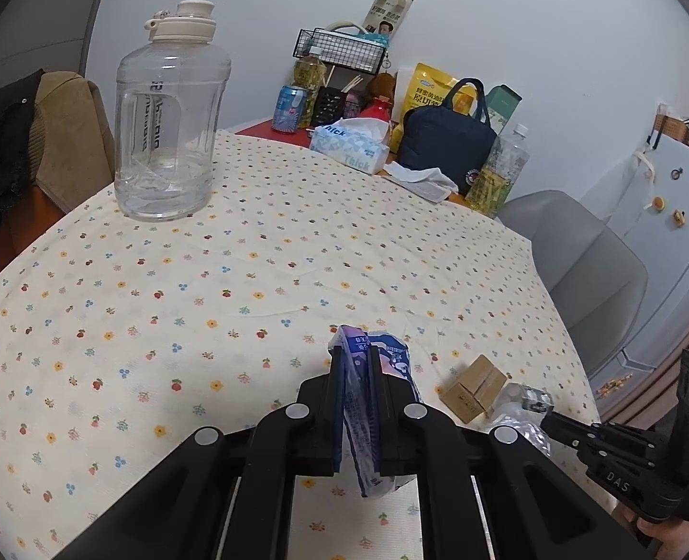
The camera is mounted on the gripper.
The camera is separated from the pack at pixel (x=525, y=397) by 18.7 centimetres.
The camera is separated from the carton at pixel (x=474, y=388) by 18.9 centimetres.
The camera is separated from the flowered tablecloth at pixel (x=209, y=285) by 22.0 centimetres.
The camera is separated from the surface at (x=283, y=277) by 25.5 centimetres.
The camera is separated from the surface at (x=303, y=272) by 26.9 centimetres.
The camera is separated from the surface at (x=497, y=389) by 19.2 centimetres.
